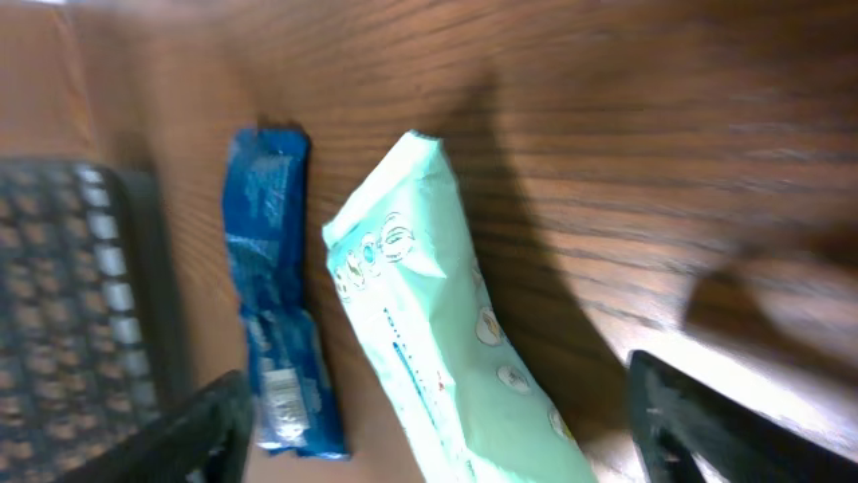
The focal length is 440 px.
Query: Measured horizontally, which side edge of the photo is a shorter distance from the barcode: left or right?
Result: left
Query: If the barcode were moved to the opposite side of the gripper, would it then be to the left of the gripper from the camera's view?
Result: no
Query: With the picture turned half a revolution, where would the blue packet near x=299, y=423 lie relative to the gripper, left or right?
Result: right
